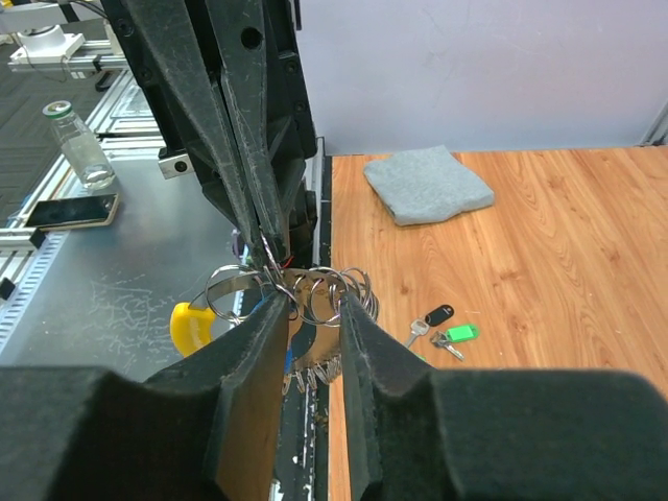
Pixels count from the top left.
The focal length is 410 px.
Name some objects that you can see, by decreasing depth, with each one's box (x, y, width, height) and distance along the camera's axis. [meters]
1. black smartphone: [25, 194, 94, 37], 0.766 m
2. glass bottle: [43, 100, 72, 91], 0.763 m
3. folded gray cloth: [364, 146, 130, 79], 0.753 m
4. black key tag: [425, 305, 29, 22], 0.598 m
5. silver key: [404, 319, 26, 30], 0.586 m
6. green key tag: [446, 325, 33, 18], 0.577 m

